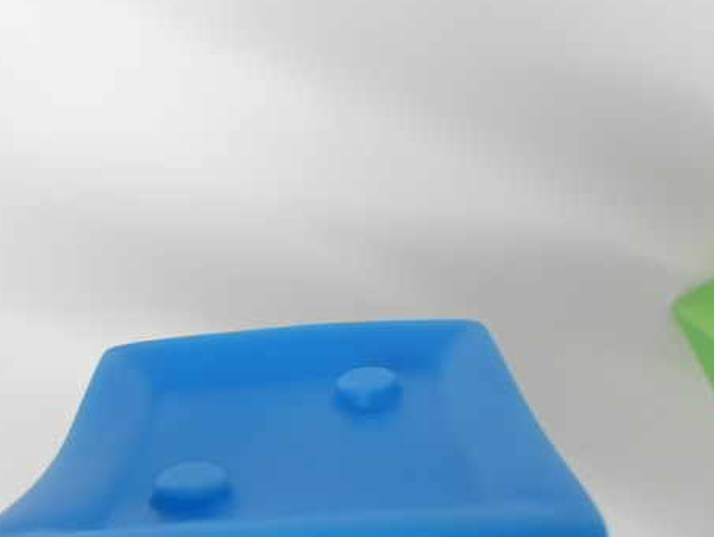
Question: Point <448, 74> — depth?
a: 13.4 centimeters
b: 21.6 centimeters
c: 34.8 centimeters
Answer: b

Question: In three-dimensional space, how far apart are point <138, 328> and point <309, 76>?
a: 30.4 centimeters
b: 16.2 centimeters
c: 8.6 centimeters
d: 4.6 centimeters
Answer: c

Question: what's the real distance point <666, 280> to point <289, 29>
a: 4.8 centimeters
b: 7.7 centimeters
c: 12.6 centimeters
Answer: c

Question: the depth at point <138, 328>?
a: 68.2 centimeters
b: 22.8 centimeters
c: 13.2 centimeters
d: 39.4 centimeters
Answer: b

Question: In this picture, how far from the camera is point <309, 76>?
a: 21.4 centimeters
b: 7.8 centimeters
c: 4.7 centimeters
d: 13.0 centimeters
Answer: a

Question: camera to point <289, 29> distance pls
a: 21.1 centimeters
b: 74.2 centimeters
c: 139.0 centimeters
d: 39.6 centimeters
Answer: a

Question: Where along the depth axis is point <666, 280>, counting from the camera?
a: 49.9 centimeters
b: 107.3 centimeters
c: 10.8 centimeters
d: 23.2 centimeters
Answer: d

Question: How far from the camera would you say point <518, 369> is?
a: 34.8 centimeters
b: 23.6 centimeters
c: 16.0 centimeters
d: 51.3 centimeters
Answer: b

